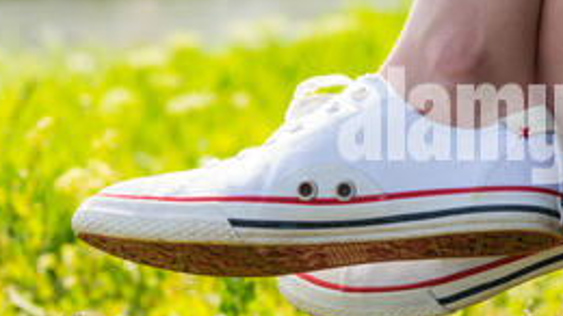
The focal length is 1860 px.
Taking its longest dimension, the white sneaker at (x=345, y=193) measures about 24.3 centimeters.
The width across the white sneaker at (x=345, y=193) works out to 9.2 centimeters.
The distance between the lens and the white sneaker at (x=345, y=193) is 92.0 centimeters.
